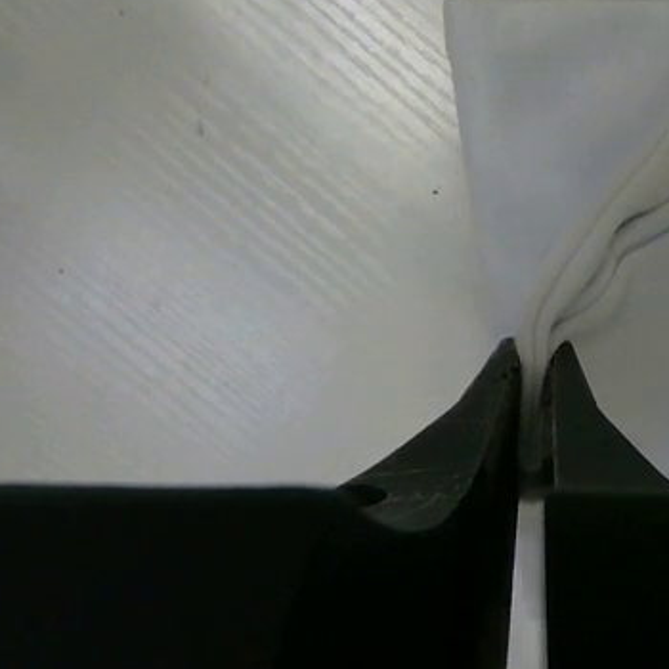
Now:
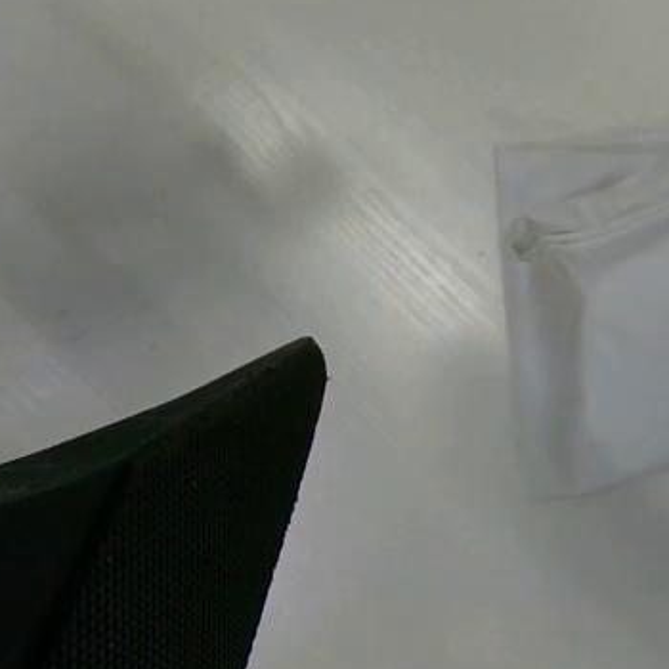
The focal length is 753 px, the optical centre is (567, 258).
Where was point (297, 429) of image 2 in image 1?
on the gripper
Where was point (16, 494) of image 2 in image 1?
on the gripper
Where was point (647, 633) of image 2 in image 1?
out of view
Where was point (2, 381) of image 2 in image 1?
out of view
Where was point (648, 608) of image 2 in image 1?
out of view
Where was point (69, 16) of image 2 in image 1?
out of view
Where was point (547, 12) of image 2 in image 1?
out of view
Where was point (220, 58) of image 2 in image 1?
out of view
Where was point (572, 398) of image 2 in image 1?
hidden
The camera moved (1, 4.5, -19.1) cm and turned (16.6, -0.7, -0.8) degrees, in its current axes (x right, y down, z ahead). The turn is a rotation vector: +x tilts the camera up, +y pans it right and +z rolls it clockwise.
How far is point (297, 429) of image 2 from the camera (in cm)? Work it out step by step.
Match in image 1: it moves with the camera, so can't triangulate
Depth by eye: about 13.4 cm
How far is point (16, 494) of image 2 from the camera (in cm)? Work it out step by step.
Match in image 1: it moves with the camera, so can't triangulate
Depth by eye: about 7.2 cm
